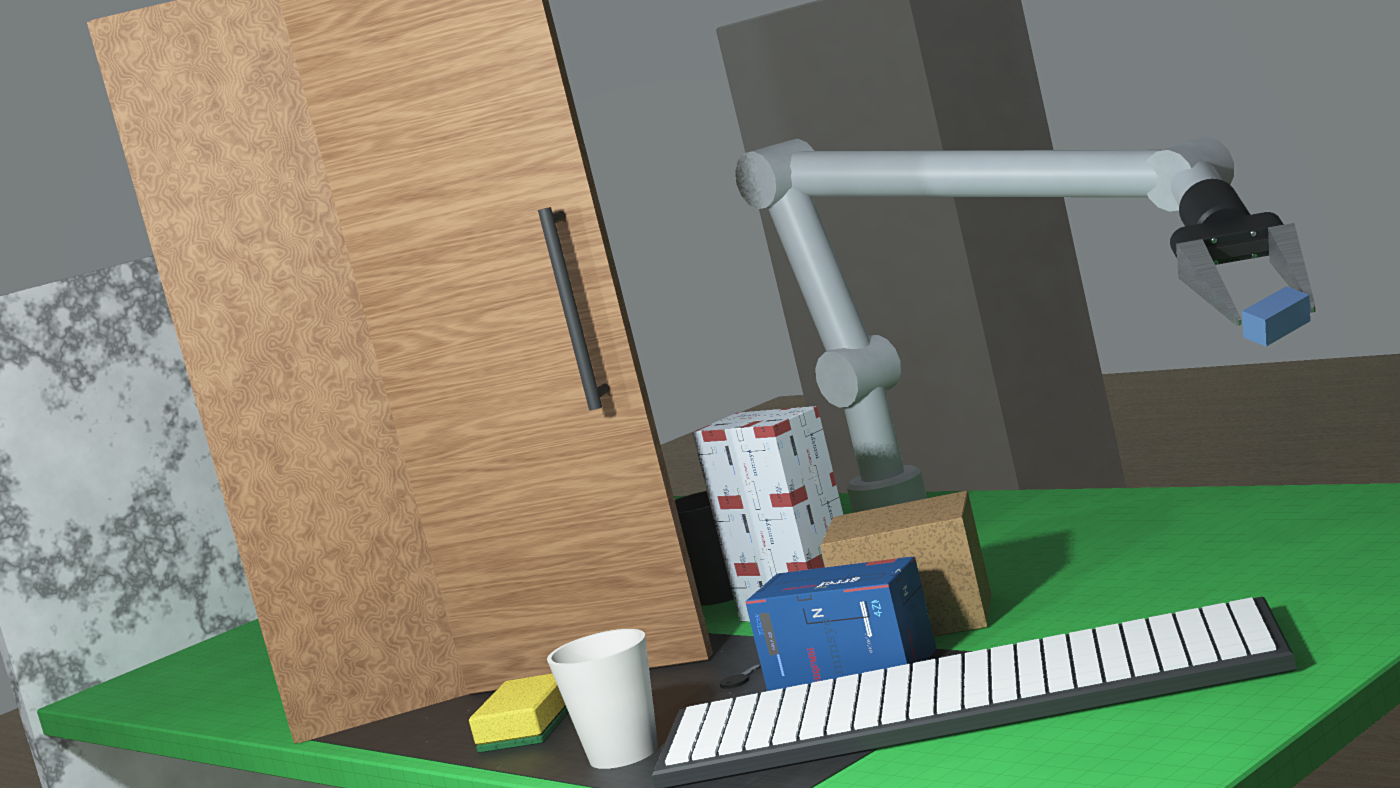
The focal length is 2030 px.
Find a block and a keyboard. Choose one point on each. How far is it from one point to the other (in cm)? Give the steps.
Block: at (1276, 316), depth ~ 162.1 cm
Keyboard: at (975, 691), depth ~ 137.7 cm
Offset in the image plane ~ 38.1 cm
Depth offset = 162.1 - 137.7 = 24.4 cm
Straight-line distance = sqrt(offset in the image plane**2 + depth offset**2) = sqrt(38.1**2 + 24.4**2) = 45.2 cm
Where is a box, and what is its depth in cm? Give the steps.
Position in the image: (768, 494)
Edge pixels: (715, 524), (837, 493)
Size in the image = sqrt((837 - 715)**2 + (524 - 493)**2) = 126 px
Actual size ~ 11.0 cm
Depth = focal length * actual size / size in the image = 2030 * 11.0 / 126 = 177.2 cm
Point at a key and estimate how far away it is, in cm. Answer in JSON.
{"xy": [737, 678], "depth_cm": 158.8}
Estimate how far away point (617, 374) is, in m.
1.629
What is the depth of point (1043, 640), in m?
1.450
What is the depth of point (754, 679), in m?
1.585
